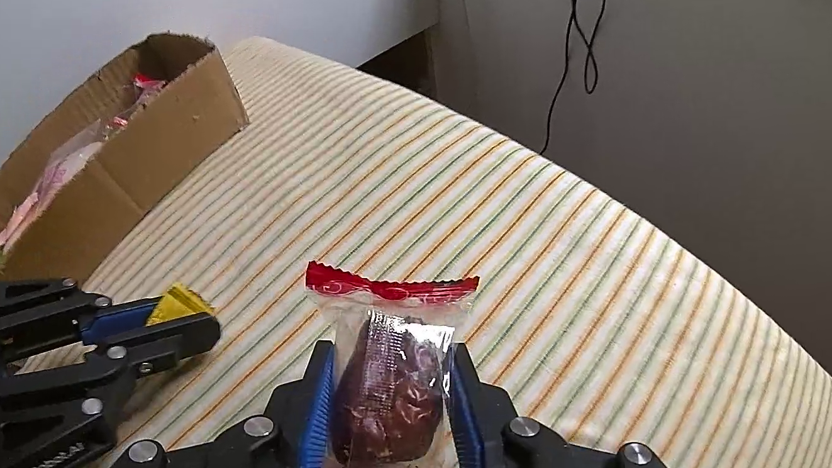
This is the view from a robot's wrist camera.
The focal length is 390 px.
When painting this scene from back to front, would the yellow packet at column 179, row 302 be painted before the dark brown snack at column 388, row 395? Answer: Yes
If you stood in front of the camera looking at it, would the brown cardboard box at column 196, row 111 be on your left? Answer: No
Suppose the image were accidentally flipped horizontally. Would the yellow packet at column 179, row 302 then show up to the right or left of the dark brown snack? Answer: Right
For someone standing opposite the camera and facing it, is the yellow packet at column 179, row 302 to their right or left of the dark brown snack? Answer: Right
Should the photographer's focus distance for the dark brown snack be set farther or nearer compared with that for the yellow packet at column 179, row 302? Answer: Nearer
